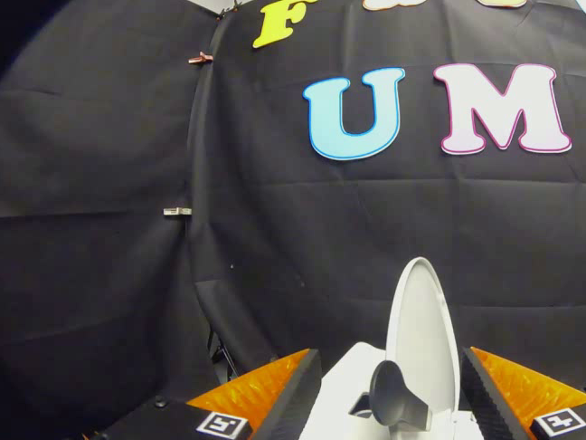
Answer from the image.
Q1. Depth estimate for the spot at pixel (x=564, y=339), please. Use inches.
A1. Estimated at 19.8 inches.

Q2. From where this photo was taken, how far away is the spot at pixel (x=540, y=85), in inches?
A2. Depth: 20.6 inches.

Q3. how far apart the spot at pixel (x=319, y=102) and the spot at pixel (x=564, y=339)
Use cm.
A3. They're about 109.9 centimeters apart.

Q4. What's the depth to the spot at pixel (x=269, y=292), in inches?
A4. 37.8 inches from the camera.

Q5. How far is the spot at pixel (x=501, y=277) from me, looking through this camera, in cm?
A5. It's 60.4 centimeters away.

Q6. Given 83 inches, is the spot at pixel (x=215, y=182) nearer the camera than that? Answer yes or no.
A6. Yes.

